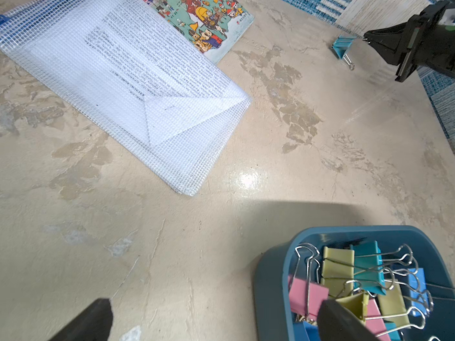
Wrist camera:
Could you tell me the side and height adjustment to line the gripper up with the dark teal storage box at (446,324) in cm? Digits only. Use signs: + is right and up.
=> [+26.8, -16.3]
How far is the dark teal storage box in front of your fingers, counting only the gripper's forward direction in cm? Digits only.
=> 9.7
